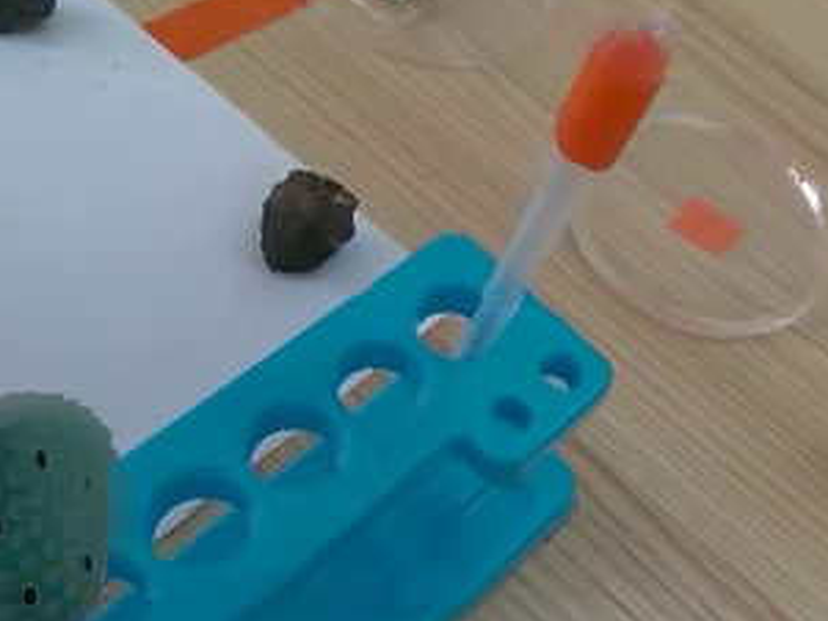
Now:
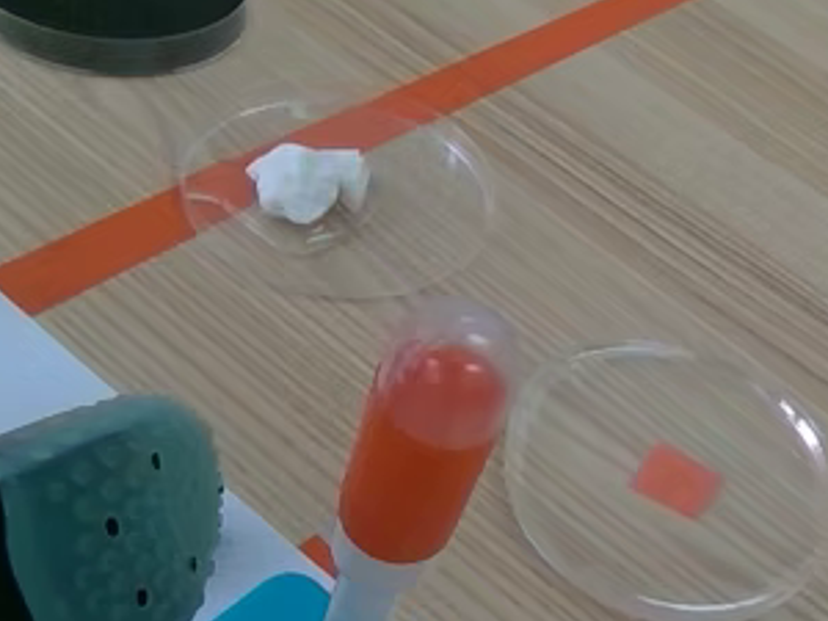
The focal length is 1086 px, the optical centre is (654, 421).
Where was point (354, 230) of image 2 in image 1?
[438, 8]
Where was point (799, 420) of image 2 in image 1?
[804, 184]
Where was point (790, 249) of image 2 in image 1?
[804, 46]
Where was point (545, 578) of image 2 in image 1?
[603, 292]
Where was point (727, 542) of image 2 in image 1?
[745, 276]
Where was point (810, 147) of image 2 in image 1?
out of view
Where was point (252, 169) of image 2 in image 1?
out of view
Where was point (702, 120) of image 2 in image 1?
out of view
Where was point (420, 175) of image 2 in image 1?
out of view
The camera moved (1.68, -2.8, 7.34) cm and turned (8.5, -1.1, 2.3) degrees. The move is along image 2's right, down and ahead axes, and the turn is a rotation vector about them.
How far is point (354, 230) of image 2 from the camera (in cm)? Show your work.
Same point in image 1: (438, 8)
Lens distortion: small
Without the rotation = (438, 8) rotated by (-8.5, 1.1, -2.3) degrees = (456, 193)
Parallax in x = 456 − 354 = 102 px
Pixels from centre = 456 − 654 = -198 px
Depth = (focal length × move right − pixels from centre × move ahead) / parallax = (1086 × 1.68 − (-198) × 7.34) / 102 = (1824.48 − (-1453.32)) / 102 = 3277.8 / 102 = 32.1 cm
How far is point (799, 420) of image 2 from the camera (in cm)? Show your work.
Same point in image 1: (804, 184)
Lens distortion: small
Without the rotation = (804, 184) rotated by (-8.5, 1.1, -2.3) degrees = (816, 342)
Parallax in y = 342 − 420 = -78 px
Pixels from centre = 342 − 421 = -79 px
Depth = (focal length × move down − pixels from centre × move ahead) / parallax = (1086 × (-2.8) − (-79) × 7.34) / (-78) = (-3040.8 − (-579.86)) / (-78) = -2460.94 / (-78) = 31.6 cm
